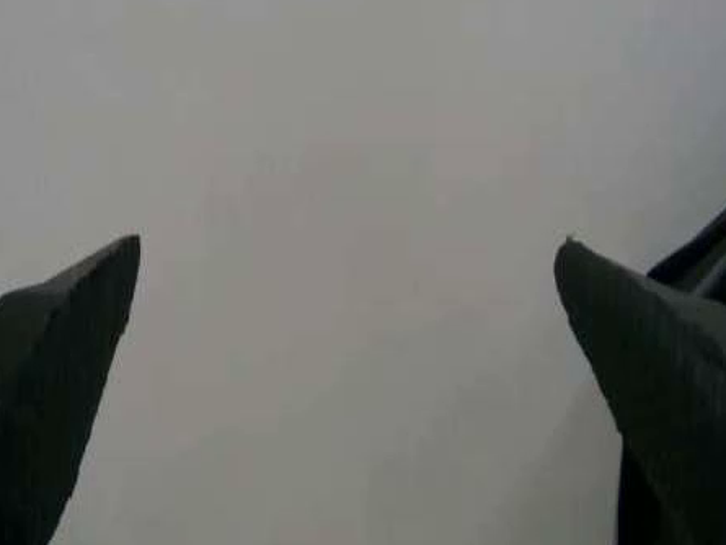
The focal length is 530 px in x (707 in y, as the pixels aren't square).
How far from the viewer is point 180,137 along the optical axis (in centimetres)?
43.5

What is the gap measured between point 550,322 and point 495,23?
190mm

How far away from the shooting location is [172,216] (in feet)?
1.449

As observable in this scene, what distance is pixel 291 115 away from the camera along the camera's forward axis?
1.435ft

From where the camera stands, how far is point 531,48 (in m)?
0.441

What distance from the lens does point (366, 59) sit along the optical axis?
436mm

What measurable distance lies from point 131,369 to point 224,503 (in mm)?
124

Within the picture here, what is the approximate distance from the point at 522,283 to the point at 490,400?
0.080m

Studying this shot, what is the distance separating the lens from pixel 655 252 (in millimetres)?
464

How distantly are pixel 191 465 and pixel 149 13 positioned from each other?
0.977ft

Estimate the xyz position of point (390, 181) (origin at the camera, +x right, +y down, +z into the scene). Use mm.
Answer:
(22, -57, 447)

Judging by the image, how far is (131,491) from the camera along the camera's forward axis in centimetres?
46.8

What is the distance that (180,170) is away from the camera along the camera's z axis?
1.436 feet

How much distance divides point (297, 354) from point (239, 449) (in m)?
0.085

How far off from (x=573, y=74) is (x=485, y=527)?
0.975 ft

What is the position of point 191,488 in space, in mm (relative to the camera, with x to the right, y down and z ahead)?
(-156, 147, 471)

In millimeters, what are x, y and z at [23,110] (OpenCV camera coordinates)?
(-293, -105, 424)

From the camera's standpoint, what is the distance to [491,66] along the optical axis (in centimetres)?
44.1
